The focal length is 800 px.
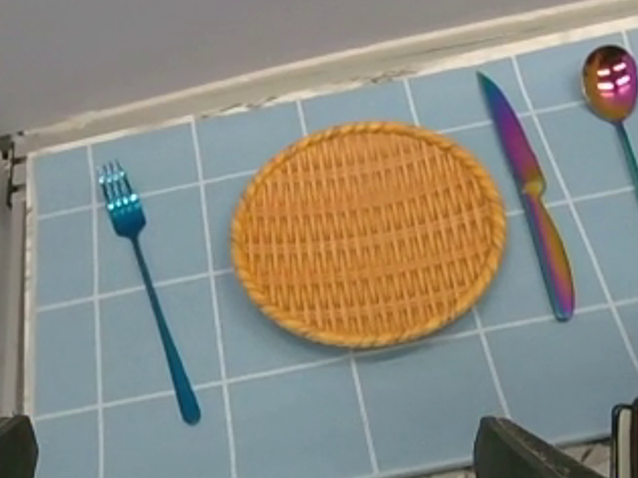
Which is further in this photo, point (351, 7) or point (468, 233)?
point (351, 7)

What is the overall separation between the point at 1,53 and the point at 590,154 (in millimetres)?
433

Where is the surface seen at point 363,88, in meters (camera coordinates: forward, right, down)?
(0.628, 0.033, -0.114)

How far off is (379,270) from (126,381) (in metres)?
0.18

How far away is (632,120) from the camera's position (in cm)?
57.9

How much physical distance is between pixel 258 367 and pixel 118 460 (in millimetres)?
104

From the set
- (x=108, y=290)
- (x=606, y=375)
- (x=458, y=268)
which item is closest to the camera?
(x=606, y=375)

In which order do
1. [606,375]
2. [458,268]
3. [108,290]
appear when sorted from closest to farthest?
1. [606,375]
2. [458,268]
3. [108,290]

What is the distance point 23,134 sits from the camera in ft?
2.19

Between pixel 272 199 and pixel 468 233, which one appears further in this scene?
pixel 272 199

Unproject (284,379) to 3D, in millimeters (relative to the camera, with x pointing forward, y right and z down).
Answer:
(491, -22, 88)

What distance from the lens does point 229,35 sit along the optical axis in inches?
24.66

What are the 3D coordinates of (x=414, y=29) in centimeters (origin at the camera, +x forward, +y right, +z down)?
(65.2, 7.4, -16.3)

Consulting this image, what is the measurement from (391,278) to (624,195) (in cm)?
16.8

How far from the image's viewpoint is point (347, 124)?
0.58 meters

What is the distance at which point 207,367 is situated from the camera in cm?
50.3

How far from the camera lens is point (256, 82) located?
652mm

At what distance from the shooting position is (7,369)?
1.761ft

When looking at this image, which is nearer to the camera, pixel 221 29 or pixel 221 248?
pixel 221 248

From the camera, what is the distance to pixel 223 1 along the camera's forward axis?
0.60 m

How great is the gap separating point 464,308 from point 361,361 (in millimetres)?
71

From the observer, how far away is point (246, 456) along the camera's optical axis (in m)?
0.46

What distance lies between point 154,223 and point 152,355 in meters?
0.11
